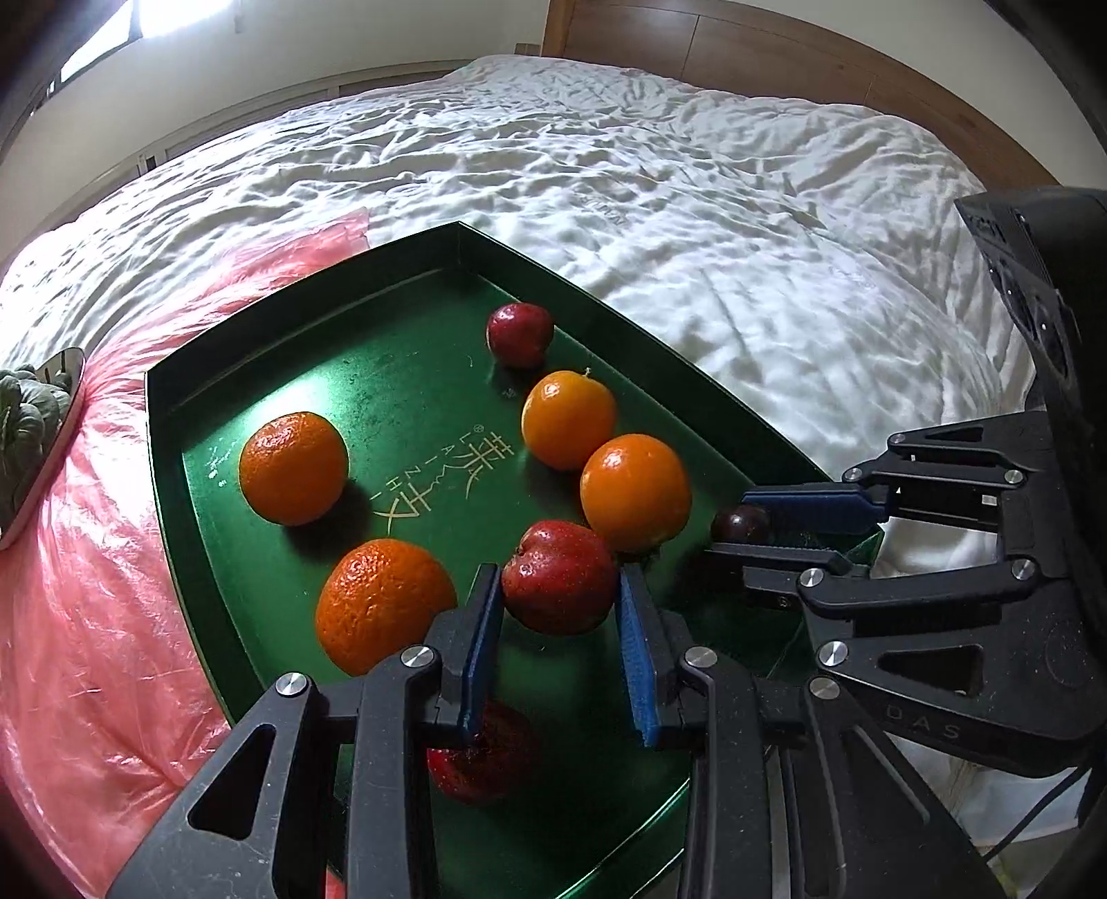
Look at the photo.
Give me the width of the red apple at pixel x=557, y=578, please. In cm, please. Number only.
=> 3.1
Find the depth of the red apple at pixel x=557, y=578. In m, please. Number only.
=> 0.104
